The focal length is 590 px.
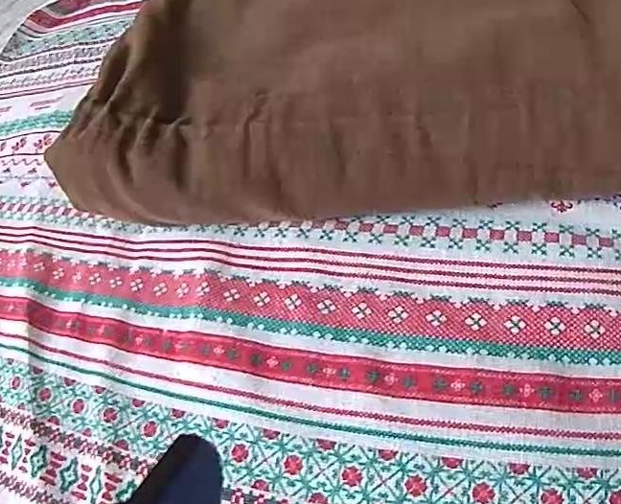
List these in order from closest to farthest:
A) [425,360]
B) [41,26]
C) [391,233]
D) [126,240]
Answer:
[425,360] → [391,233] → [126,240] → [41,26]

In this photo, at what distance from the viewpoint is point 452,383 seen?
0.655 feet

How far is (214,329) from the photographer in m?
0.24

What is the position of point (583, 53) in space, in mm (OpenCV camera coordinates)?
(105, -82, 209)

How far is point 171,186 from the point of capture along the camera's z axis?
25.9cm

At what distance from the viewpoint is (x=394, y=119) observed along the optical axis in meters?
0.23

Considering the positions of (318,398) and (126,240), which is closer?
(318,398)

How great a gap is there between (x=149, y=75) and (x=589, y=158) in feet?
0.72

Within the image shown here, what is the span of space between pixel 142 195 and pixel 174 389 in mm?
88

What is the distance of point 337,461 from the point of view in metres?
0.20

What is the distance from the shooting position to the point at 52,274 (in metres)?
0.30

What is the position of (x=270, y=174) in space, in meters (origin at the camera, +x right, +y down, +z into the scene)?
(-0.017, -0.032, 0.250)

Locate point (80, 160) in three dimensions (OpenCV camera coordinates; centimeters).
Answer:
(-11.4, -4.4, 27.0)

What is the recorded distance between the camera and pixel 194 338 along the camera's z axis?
245 millimetres

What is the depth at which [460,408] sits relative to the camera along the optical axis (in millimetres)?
193

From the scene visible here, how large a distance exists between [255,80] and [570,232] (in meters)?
0.17

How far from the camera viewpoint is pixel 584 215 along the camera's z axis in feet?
0.76

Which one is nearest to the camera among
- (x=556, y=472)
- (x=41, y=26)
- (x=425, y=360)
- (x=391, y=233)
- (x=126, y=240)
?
(x=556, y=472)

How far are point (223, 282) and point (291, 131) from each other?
0.07m

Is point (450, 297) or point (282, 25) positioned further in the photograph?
point (282, 25)

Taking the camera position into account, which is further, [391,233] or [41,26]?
[41,26]

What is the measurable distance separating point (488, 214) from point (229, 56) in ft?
0.54

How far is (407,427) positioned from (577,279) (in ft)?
0.29
